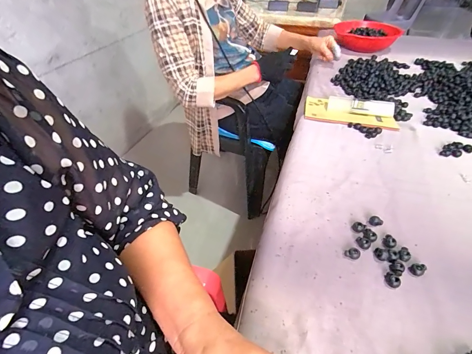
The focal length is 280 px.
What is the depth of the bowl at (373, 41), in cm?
109.0
